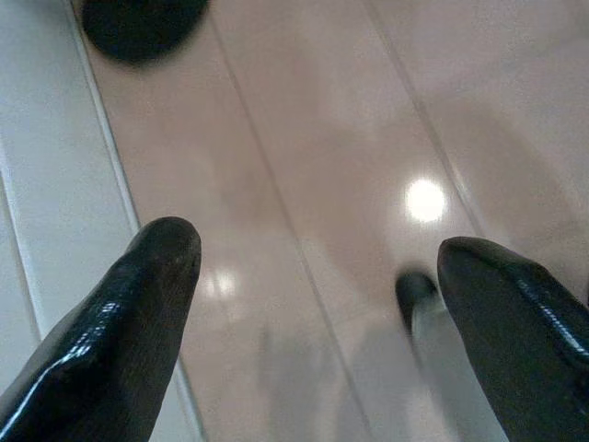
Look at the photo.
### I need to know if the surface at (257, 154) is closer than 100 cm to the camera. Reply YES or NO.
YES

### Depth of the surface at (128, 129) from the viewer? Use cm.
~81.1 cm

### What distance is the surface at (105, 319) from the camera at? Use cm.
~6.0 cm

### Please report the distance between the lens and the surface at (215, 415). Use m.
~0.684 m

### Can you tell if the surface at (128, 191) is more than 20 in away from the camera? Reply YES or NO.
YES

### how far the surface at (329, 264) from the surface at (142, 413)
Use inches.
~23.9 in

